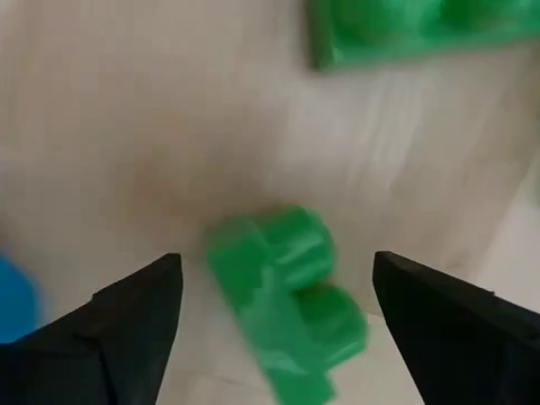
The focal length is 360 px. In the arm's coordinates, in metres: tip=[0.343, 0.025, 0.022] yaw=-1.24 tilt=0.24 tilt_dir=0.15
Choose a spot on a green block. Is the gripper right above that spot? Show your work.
Green block: at (270, 252)
Going straight down, the gripper lands at: (280, 265)
Error right in the image: about -0.003 m
Error up in the image: about 0.004 m
Image right, in the arm's axes = (cos(yaw), sin(yaw)) = (cos(-1.24), sin(-1.24)) = (0.325, -0.946)
Image up, in the arm's axes = (-sin(yaw), cos(yaw)) = (0.946, 0.325)
Move = error right * image right + error up * image up = -0.003 * (0.325, -0.946) + 0.004 * (0.946, 0.325) = (0.003, 0.004) m
Target = tip + move = (0.343, 0.025) + (0.003, 0.004) = (0.346, 0.029) m
Length of the move = sqrt(0.003^2 + 0.004^2) = 0.005 m
Lined up (within 0.02 m)? 0.005 < 0.02, so yes
